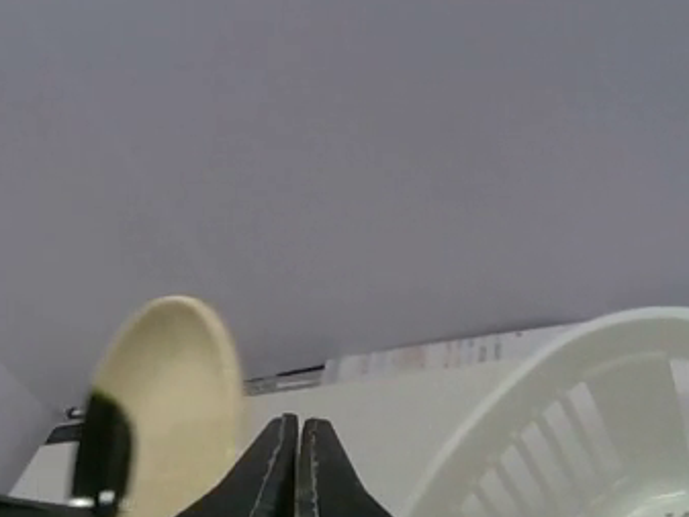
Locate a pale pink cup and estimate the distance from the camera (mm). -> I don't see any pale pink cup in this image.
I want to know how far point (17, 142) is from the camera. -> 841 mm
How far back from the lens is the bin at (640, 403)? -> 539 mm
